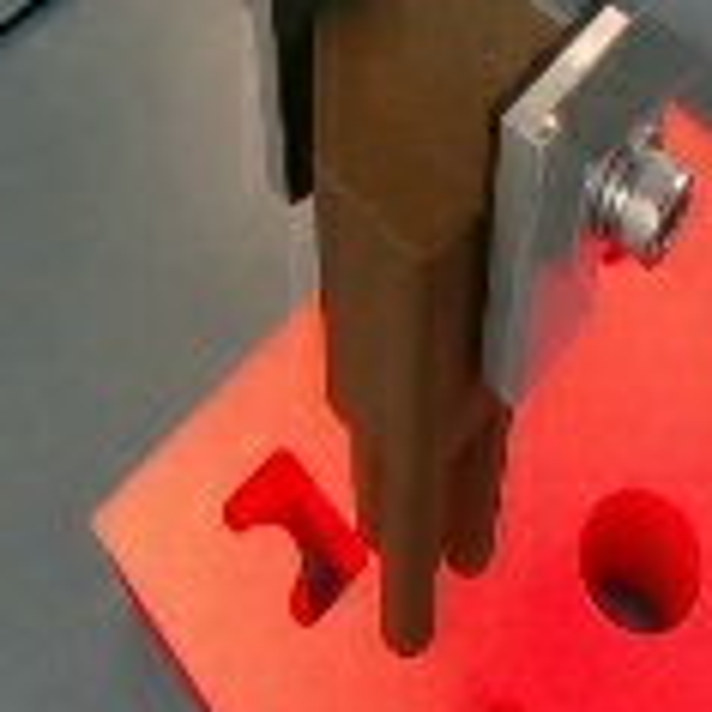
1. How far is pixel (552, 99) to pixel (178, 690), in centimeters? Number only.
24.5
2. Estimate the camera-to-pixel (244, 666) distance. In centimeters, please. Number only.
26.3
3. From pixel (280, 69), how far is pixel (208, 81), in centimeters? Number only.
30.7
